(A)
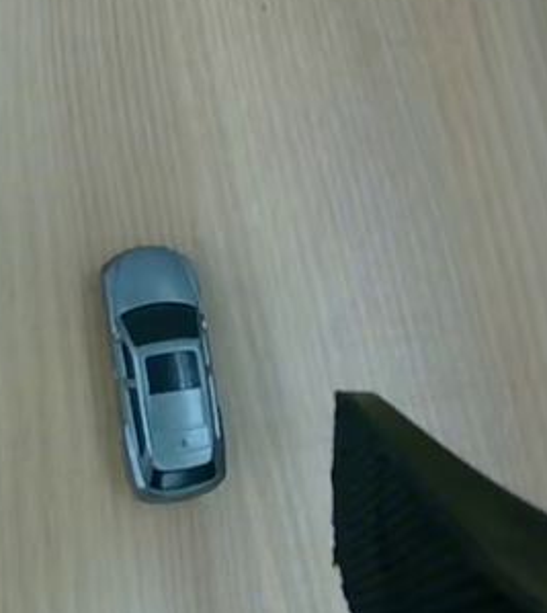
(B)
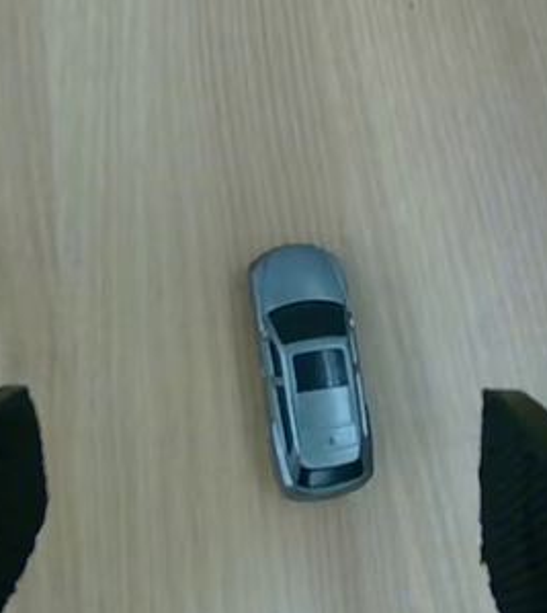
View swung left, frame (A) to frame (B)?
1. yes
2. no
1
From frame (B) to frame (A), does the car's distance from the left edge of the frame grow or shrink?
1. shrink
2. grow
1
